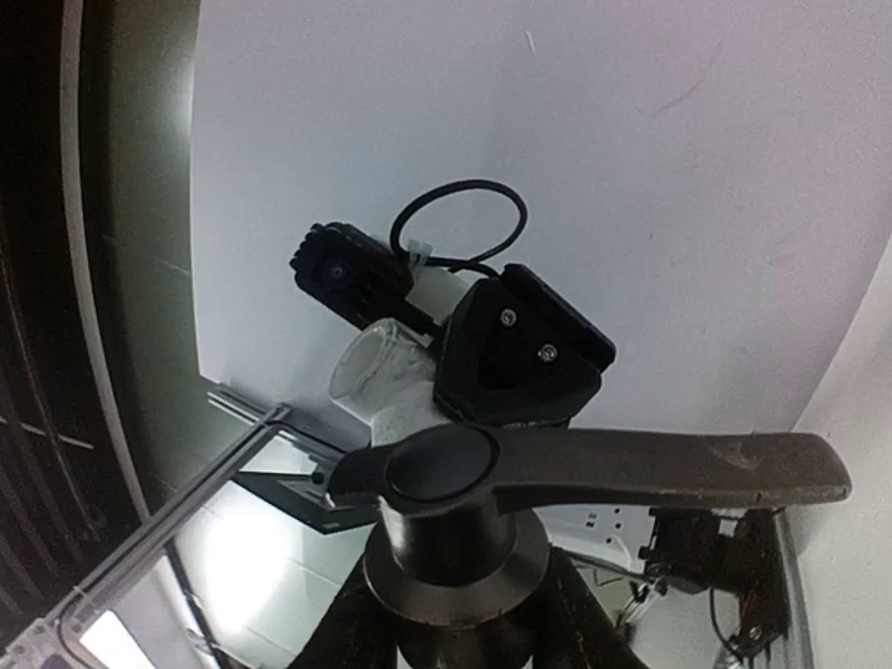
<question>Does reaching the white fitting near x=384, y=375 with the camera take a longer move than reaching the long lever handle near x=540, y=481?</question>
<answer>yes</answer>
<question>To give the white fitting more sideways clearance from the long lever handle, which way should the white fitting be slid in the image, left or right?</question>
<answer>left</answer>
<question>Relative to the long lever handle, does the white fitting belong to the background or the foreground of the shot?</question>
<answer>the background</answer>
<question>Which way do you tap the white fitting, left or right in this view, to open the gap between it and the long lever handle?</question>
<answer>left</answer>
